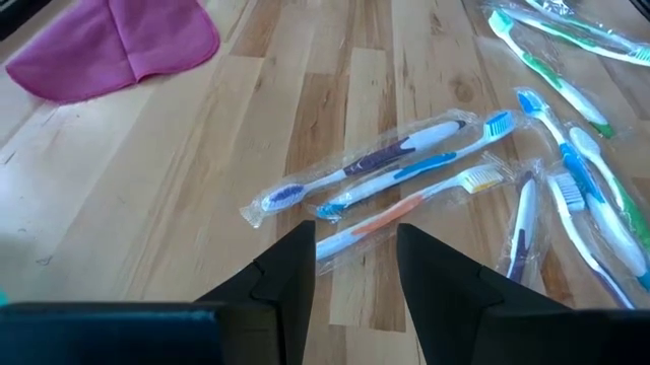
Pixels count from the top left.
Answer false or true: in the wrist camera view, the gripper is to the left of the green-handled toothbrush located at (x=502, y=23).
true
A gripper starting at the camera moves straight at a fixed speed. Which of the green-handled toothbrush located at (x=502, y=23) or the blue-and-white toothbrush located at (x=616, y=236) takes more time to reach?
the green-handled toothbrush
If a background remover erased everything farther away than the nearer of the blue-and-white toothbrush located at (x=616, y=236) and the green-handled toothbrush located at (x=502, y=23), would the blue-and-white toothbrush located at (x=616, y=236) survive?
yes
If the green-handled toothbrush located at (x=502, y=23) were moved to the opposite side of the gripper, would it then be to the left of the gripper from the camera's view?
yes
